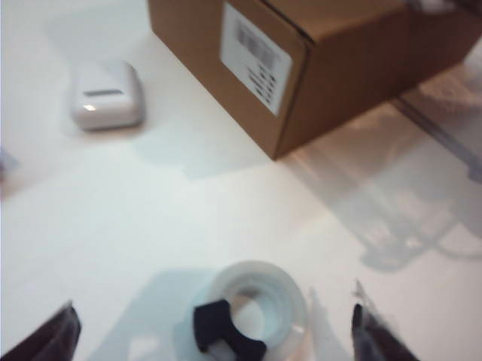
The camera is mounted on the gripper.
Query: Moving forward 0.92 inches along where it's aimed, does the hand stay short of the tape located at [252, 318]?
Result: Yep.
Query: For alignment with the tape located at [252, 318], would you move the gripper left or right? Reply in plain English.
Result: Right, no doubt.
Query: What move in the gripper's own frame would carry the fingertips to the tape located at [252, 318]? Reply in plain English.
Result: It's 0.4 inches to the right, 2.4 inches down and 1.9 inches forward.
